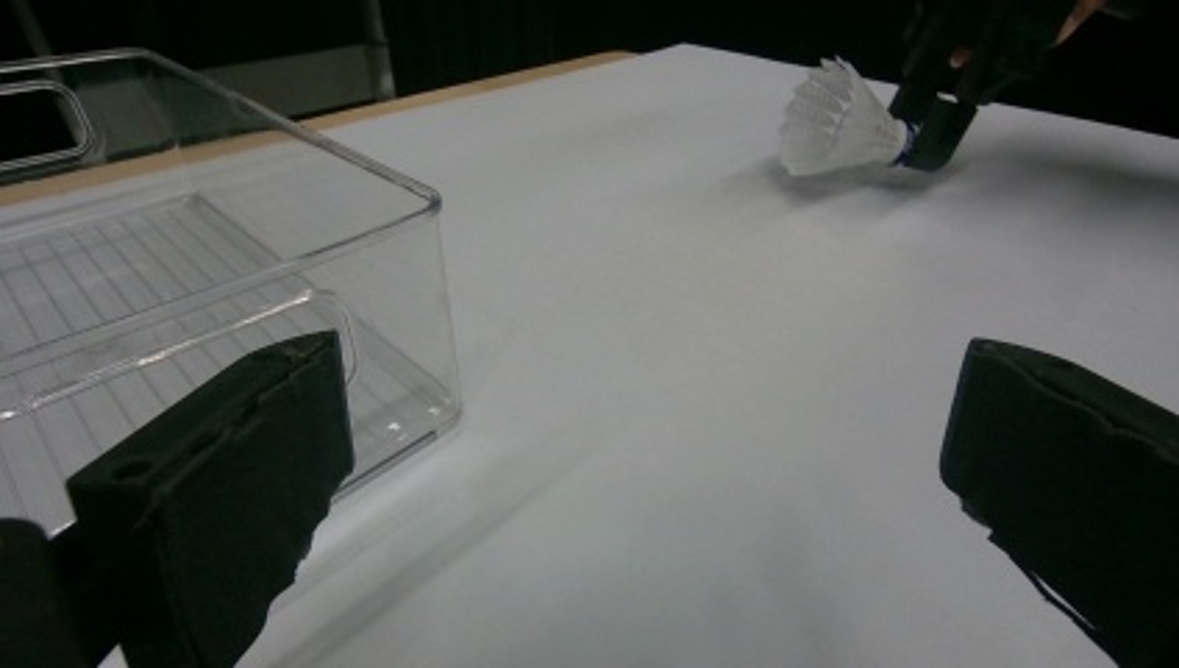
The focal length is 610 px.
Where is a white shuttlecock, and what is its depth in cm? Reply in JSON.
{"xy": [841, 132], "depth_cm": 34.1}
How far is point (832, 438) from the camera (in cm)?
20.3
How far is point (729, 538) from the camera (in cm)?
17.1
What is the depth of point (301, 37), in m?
1.41
